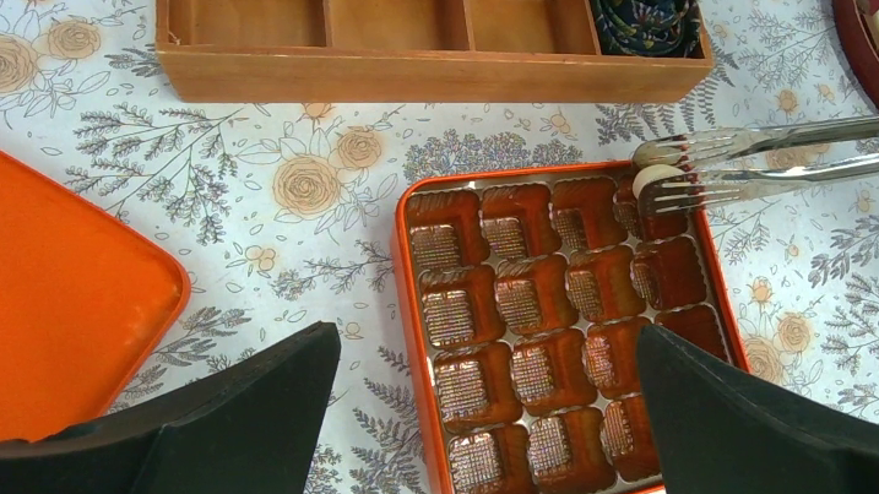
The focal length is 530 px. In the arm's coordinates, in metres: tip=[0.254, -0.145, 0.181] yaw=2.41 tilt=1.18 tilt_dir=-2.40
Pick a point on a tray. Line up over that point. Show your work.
Tray: pixel (537, 272)
Spot straight below the gripper: (433, 372)
Error right in the image ≈ 0.067 m
Error up in the image ≈ 0.067 m
Image right, in the arm's axes = (cos(yaw), sin(yaw)) = (cos(2.41), sin(2.41)) = (-0.744, 0.668)
Image up, in the arm's axes = (-sin(yaw), cos(yaw)) = (-0.668, -0.744)
Move = error right × image right + error up × image up = 0.067 × (-0.744, 0.668) + 0.067 × (-0.668, -0.744) = (-0.095, -0.005) m
Target = tip + move = (0.254, -0.145) + (-0.095, -0.005) = (0.159, -0.150) m
Length of the move = √((-0.095)² + (-0.005)²) = 0.095 m
Lined up already (within 0.02 m)? 0.095 ≥ 0.02, so no
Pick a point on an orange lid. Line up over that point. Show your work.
Orange lid: pixel (79, 287)
Spot straight below the gripper: (433, 372)
Error right in the image ≈ -0.183 m
Error up in the image ≈ 0.043 m
Image right, in the arm's axes = (cos(yaw), sin(yaw)) = (cos(2.41), sin(2.41)) = (-0.744, 0.668)
Image up, in the arm's axes = (-sin(yaw), cos(yaw)) = (-0.668, -0.744)
Move = error right × image right + error up × image up = -0.183 × (-0.744, 0.668) + 0.043 × (-0.668, -0.744) = (0.107, -0.154) m
Target = tip + move = (0.254, -0.145) + (0.107, -0.154) = (0.361, -0.299) m
Length of the move = √(0.107² + (-0.154)²) = 0.188 m
Lined up already (within 0.02 m)? 0.188 ≥ 0.02, so no
